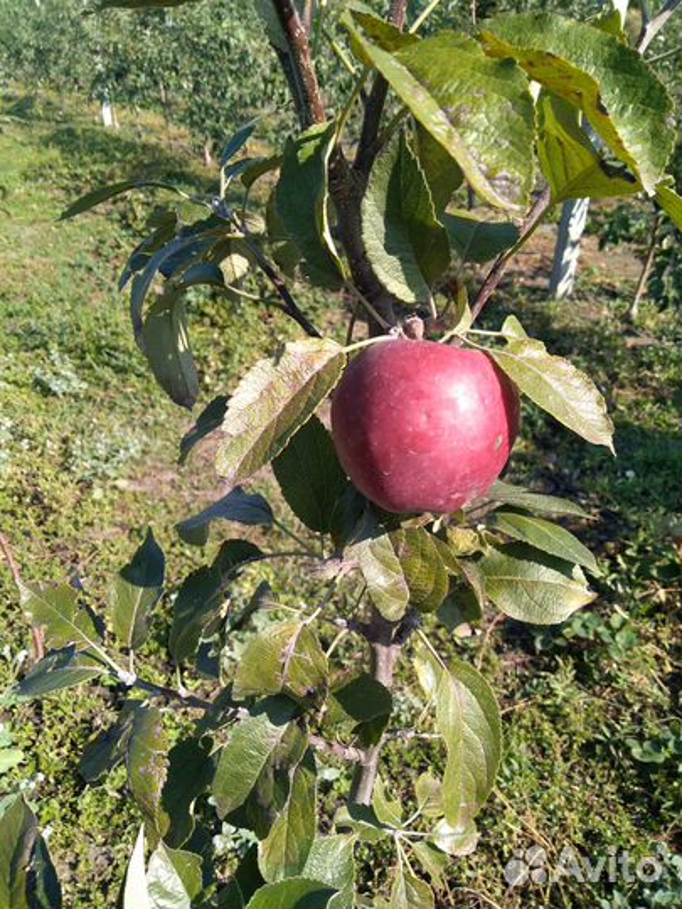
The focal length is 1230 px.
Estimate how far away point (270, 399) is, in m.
0.546
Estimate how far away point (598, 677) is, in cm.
158.6
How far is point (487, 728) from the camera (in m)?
0.695
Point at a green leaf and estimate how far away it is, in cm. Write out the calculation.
Pixel: (462, 105)
Opposite edges: (357, 12), (532, 182)
Apparent size = sqrt((532 - 357)^2 + (182 - 12)^2) = 244 px
Physical size ≈ 9.3 cm
Distance from the camera = focal length * physical size / apparent size = 1230 * 9.3 / 244 = 46.9 cm
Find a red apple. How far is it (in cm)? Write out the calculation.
Pixel: (423, 425)
Opposite edges: (332, 421), (517, 426)
Apparent size = sqrt((517 - 332)^2 + (426 - 421)^2) = 185 px
Physical size ≈ 8.4 cm
Distance from the camera = focal length * physical size / apparent size = 1230 * 8.4 / 185 = 55.8 cm
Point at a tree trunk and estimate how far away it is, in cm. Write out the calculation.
Pixel: (568, 246)
Opposite edges: (558, 298), (578, 199)
Apparent size = sqrt((578 - 558)^2 + (298 - 199)^2) = 101 px
Physical size ≈ 25.6 cm
Distance from the camera = focal length * physical size / apparent size = 1230 * 25.6 / 101 = 311.8 cm
